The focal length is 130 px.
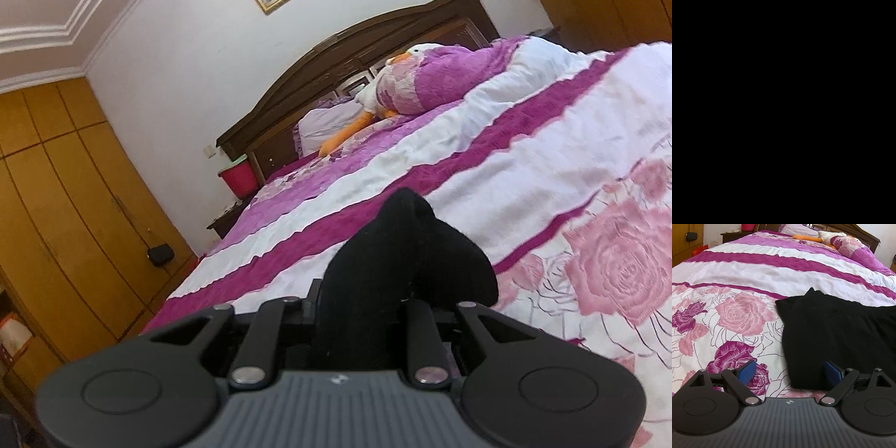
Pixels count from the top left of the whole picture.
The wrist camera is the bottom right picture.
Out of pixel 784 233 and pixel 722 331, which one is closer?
pixel 722 331

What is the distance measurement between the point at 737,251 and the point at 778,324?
24.34 inches

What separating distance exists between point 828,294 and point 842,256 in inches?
34.97

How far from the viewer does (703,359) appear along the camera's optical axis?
15.9 cm

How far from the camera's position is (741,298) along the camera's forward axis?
26.4 cm

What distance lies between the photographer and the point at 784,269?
0.392m

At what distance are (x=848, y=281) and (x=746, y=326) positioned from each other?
40.2 cm

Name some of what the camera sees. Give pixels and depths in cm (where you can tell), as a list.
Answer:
- flowered bedspread [735,275]: 31.7 cm
- black garment [851,334]

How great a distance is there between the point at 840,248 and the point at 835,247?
0.098 m

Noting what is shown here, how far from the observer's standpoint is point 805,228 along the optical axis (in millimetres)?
1266

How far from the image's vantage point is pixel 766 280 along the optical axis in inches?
12.72

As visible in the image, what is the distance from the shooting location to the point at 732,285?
0.969ft

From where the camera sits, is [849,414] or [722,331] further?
[722,331]

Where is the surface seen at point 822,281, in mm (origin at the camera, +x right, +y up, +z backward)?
(119, 169, -360)

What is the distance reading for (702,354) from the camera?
6.44 inches

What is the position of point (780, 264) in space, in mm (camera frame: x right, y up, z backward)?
(-17, 278, -448)

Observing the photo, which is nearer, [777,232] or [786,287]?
[786,287]

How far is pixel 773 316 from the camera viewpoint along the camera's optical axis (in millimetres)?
243
